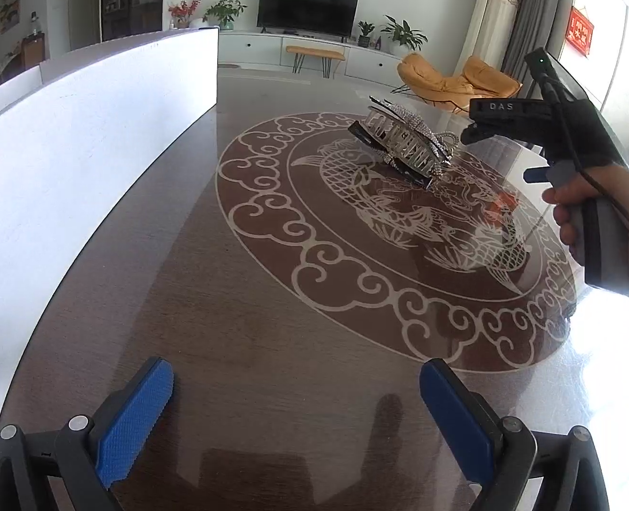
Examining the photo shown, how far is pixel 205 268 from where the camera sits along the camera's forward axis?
15.0cm

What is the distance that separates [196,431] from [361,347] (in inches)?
3.28

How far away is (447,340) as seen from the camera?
145 mm

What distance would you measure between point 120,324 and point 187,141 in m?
0.190

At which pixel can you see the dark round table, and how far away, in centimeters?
(254, 327), 13.2 centimeters

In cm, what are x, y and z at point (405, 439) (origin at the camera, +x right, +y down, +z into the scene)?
(4.1, 7.8, 10.6)

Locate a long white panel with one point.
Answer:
[39, 174]

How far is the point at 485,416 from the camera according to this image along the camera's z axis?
68mm

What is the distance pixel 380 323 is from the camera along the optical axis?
146 millimetres

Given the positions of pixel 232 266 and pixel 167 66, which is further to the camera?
pixel 167 66

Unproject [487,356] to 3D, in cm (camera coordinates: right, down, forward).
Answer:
(10.1, 5.5, 14.2)

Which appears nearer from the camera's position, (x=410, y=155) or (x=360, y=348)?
(x=360, y=348)

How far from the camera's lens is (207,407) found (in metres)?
0.102

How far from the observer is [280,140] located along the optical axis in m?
0.264

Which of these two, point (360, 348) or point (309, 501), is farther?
point (360, 348)

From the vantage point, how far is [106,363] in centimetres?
10.3

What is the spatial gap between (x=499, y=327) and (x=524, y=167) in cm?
40.6

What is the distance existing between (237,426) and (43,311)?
0.403 ft

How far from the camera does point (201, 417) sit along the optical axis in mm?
99
